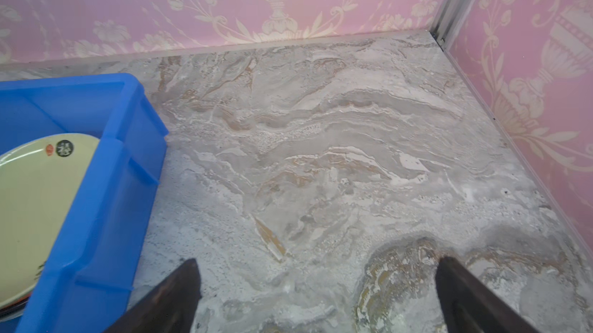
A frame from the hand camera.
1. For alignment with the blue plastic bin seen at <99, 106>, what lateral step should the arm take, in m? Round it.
left by 0.23
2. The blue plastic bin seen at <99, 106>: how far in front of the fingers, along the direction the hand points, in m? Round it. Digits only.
0.17
